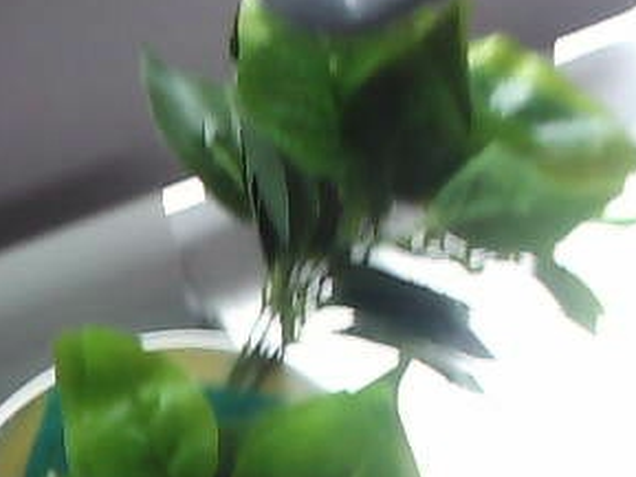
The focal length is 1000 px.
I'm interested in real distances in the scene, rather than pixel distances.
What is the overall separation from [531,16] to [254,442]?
20.81 inches

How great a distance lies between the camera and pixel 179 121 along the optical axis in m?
0.355

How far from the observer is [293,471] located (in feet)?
0.782

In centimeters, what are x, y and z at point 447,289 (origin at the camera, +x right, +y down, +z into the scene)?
(4.5, 1.7, 35.9)

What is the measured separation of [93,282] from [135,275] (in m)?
0.027

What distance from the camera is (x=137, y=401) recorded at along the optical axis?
0.235 metres

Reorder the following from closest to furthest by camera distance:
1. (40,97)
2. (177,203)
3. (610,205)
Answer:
(610,205) < (40,97) < (177,203)

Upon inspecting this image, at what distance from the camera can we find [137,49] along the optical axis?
0.562 metres

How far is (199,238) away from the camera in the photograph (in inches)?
25.65

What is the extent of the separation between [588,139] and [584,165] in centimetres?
1.1

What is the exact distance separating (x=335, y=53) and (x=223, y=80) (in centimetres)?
29.2

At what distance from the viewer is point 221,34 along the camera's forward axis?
582mm

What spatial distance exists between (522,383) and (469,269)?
216 millimetres

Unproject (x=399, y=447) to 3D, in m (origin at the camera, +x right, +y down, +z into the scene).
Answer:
(0.019, 0.050, 0.247)

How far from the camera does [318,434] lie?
24.0cm

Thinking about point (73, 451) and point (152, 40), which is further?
point (152, 40)

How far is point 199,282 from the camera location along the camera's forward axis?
24.41 inches

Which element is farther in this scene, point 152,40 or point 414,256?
point 152,40

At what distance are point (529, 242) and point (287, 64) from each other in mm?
94

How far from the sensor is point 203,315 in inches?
23.59

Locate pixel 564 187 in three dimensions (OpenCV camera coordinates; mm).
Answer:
(75, -16, 321)

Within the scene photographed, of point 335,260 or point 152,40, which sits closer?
point 335,260

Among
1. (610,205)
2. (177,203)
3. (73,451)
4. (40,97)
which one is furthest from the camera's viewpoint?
(177,203)
